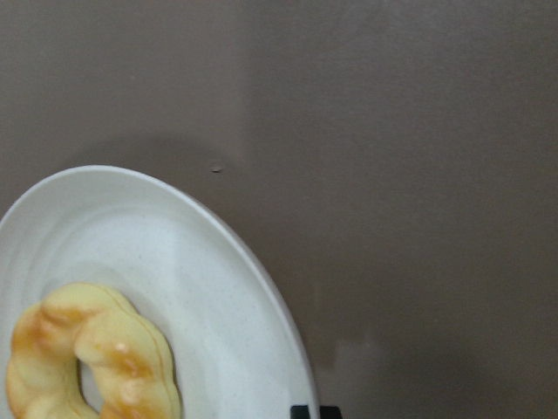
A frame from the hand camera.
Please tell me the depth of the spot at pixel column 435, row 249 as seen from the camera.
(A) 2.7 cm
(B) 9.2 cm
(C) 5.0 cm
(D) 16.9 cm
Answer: (D)
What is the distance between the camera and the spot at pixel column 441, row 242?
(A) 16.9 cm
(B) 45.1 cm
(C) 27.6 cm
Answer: (A)
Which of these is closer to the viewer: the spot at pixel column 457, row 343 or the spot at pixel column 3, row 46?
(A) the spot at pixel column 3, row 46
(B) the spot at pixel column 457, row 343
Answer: (B)
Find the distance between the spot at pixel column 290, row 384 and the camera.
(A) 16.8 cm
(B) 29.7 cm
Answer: (A)
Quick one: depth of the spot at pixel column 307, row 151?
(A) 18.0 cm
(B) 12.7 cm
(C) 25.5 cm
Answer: (A)
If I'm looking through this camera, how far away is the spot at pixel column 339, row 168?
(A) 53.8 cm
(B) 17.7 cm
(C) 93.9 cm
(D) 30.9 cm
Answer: (B)
